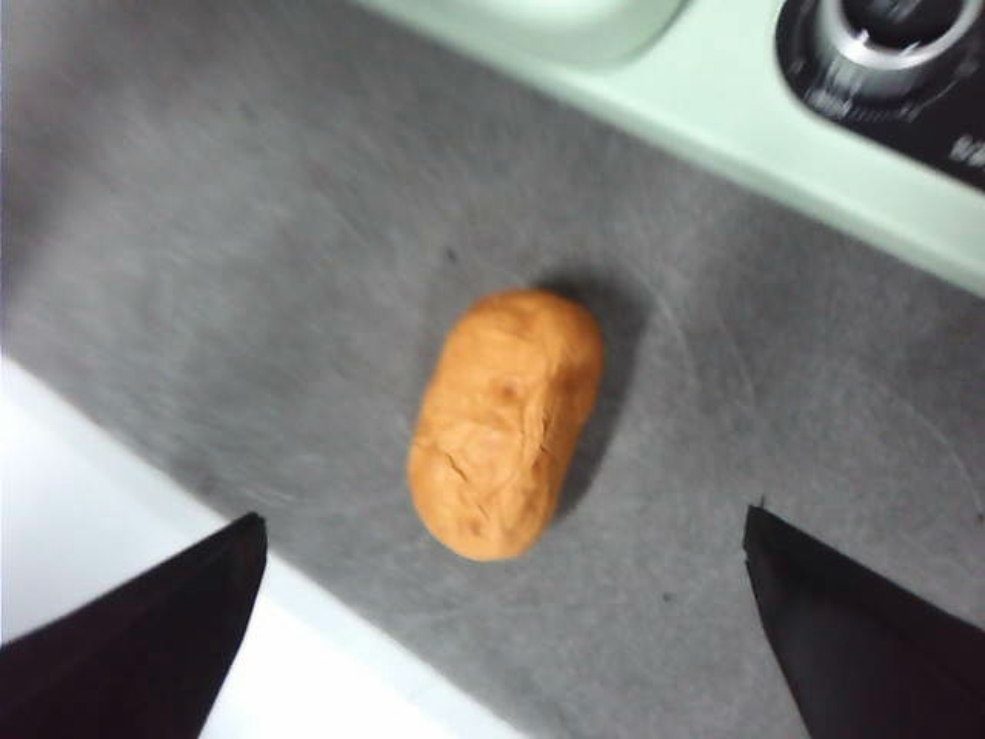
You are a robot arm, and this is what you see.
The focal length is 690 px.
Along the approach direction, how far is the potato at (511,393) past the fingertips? 89 mm
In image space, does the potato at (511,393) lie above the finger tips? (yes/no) yes
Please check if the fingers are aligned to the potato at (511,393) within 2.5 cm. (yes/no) yes
